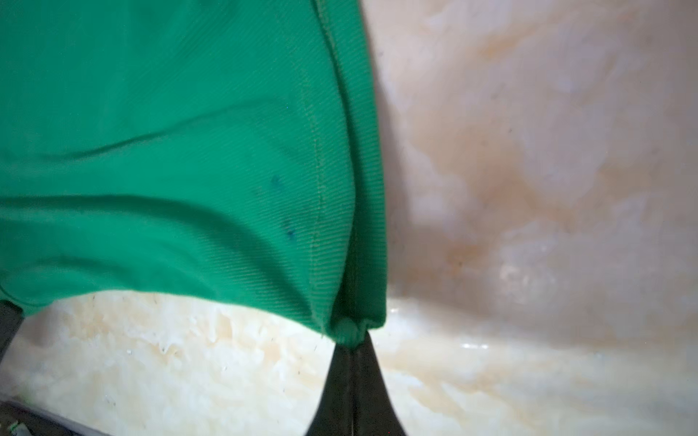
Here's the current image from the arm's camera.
What distance separates the spot at pixel (459, 259) from the camera in m? Round it.
About 0.10 m.
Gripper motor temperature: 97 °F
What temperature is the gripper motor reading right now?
97 °F
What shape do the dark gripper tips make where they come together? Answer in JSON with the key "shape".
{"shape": "tapered, narrowing towards the top"}
How much deeper does the spot at pixel (394, 148) sit in the image than the spot at pixel (332, 375) in m? Round it.
About 0.03 m.
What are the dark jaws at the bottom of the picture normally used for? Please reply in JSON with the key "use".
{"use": "gripping and holding objects"}
What's the range from the camera to the green fabric @ (170, 151) in m? Round it.
About 0.12 m.
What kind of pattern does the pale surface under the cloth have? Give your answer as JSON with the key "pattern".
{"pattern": "marbled, with cream and tan patches"}
